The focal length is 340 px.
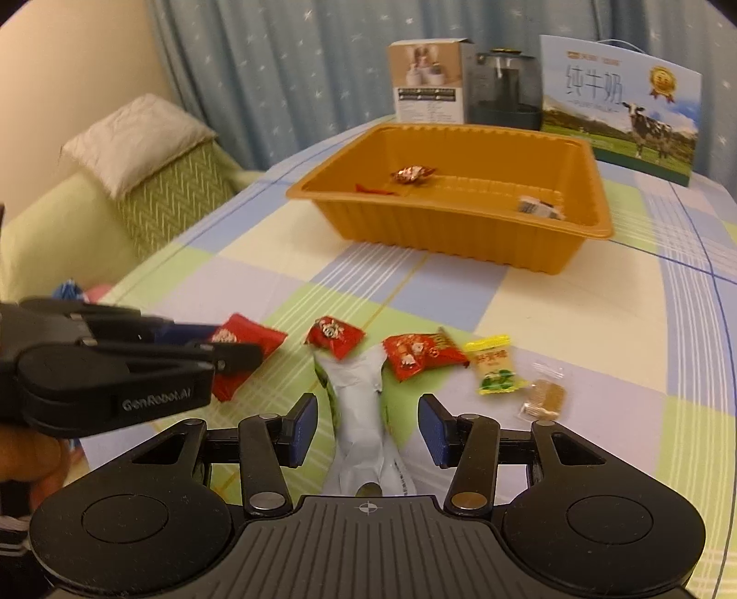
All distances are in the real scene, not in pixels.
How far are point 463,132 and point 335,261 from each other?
0.230m

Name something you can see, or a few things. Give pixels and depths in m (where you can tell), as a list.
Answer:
- cushion (138, 134): 0.826 m
- yellow candy (493, 364): 0.195 m
- clear-wrapped brown sweet (544, 396)

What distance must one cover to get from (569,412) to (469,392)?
64 millimetres

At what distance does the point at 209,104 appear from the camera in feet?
3.559

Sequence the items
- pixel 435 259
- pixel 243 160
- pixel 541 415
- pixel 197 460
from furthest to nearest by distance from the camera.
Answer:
pixel 243 160
pixel 435 259
pixel 541 415
pixel 197 460

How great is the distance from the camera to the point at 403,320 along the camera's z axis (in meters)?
0.251

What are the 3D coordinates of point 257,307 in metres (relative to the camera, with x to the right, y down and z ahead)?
(-0.096, -0.010, 0.290)

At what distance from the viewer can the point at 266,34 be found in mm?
808

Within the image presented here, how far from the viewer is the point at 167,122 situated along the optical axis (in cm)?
88.3

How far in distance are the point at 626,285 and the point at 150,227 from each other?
1.177 m

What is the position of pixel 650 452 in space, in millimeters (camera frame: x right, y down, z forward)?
(165, 78, 139)

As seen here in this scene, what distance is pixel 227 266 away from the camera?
349 millimetres

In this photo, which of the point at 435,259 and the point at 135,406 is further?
the point at 435,259

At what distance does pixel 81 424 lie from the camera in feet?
0.276

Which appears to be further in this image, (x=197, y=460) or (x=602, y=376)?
(x=602, y=376)

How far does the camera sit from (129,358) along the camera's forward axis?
0.381 feet

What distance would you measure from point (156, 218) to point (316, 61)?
68.9 cm

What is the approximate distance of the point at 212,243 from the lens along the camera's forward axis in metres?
0.393
